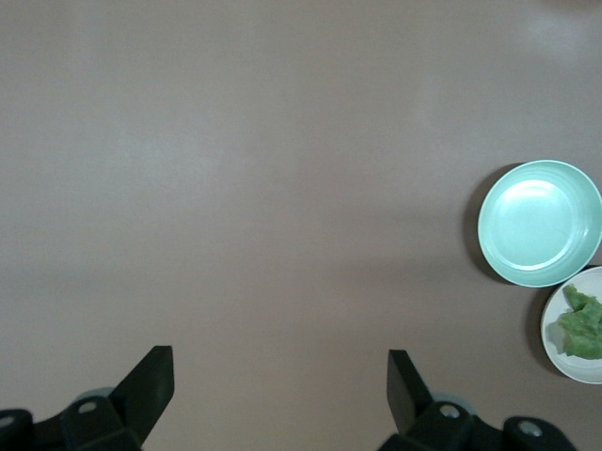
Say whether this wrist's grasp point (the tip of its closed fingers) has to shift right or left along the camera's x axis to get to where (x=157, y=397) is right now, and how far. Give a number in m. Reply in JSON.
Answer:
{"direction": "left", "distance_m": 0.045}

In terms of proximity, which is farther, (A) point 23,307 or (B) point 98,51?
(A) point 23,307

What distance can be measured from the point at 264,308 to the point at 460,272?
0.32m

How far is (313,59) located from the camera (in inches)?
21.45

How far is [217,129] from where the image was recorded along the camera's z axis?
553 mm

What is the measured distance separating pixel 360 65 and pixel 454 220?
0.925 feet

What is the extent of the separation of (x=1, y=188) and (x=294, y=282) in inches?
18.69

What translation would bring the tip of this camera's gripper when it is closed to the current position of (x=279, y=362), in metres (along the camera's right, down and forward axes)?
(-0.029, 0.157, 0.435)

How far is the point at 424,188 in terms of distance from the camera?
1.879 ft

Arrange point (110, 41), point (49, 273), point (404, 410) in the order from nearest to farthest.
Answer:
1. point (404, 410)
2. point (110, 41)
3. point (49, 273)

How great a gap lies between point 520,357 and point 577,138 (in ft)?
1.21

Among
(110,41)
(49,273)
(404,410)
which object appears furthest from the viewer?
(49,273)

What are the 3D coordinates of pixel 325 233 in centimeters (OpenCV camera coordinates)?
(3.5, 0.6, 57.7)

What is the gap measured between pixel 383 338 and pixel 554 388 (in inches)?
12.31

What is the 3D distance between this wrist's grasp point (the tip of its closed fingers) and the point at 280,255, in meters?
0.42

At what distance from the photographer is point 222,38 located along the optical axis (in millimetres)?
538

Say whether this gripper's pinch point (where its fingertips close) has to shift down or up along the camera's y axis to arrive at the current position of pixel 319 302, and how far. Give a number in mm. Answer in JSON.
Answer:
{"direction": "down", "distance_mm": 55}

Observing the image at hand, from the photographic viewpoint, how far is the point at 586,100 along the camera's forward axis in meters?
0.56

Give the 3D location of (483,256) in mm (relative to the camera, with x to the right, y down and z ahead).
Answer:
(291, 45, 589)

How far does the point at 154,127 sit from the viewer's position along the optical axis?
1.806 ft

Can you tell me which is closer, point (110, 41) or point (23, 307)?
point (110, 41)

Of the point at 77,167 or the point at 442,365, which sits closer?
the point at 77,167

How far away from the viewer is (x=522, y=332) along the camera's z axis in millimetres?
606

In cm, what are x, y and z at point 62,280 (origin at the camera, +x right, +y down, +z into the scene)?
(-38.4, 8.1, 57.5)

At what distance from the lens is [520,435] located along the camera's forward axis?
0.309 feet

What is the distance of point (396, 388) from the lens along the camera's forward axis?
0.446ft

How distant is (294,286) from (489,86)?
43.3cm
